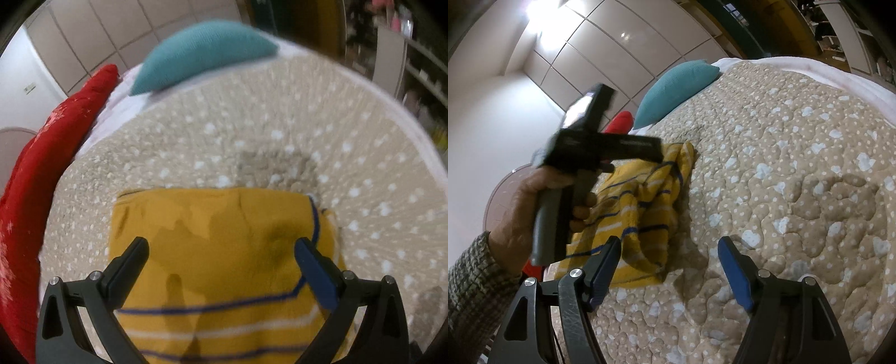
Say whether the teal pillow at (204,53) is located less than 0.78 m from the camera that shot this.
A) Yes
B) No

A) Yes

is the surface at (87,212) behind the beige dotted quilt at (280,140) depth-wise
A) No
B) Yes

B) Yes

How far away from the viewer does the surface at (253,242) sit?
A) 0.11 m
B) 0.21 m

A) 0.11 m

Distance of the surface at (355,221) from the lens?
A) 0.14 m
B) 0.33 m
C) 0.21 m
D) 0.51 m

A) 0.14 m

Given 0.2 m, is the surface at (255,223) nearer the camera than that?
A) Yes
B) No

A) Yes

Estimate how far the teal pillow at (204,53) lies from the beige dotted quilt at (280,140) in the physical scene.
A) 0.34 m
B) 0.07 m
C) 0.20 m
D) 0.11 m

A) 0.34 m

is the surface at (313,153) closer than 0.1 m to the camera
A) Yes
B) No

B) No

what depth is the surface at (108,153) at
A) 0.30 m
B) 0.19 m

A) 0.30 m

